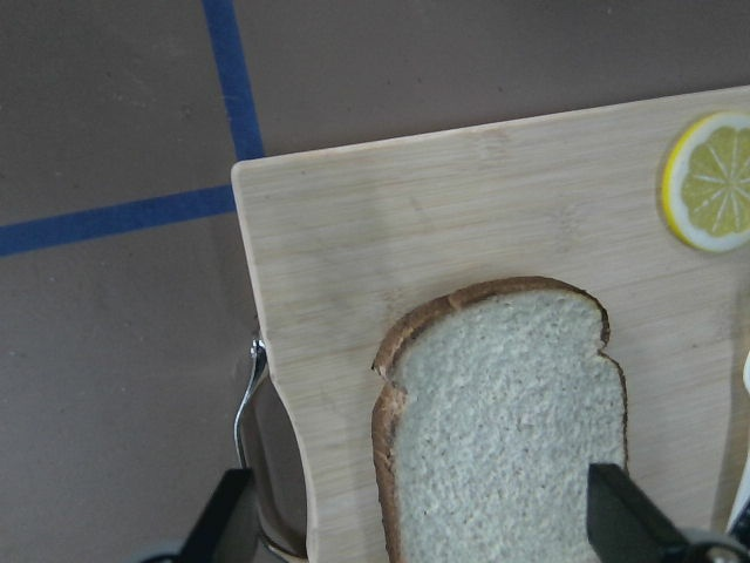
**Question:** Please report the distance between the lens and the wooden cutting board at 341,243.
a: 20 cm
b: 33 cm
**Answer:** a

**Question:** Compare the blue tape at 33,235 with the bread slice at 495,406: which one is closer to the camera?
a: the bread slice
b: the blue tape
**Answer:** b

